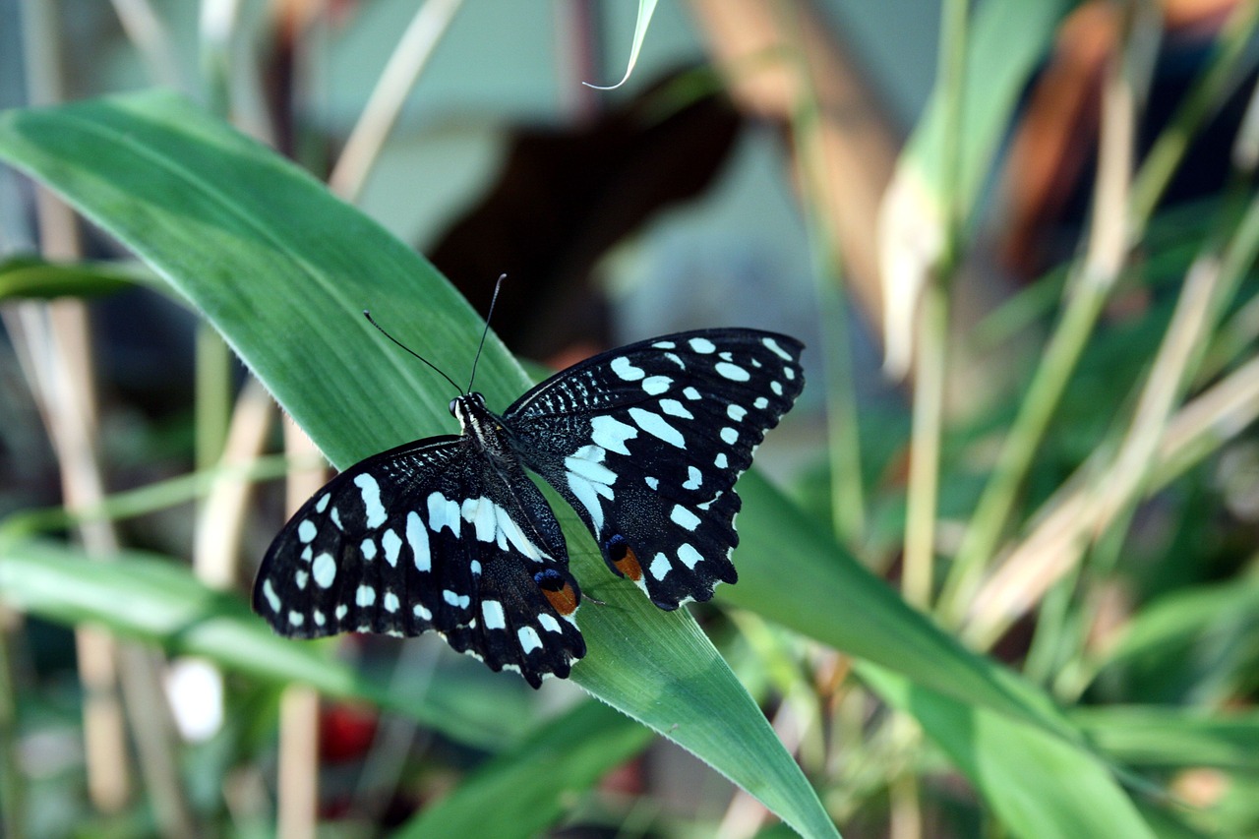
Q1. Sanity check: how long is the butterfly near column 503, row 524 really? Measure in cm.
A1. 8.2cm

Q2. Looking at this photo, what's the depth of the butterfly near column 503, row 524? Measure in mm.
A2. 196mm

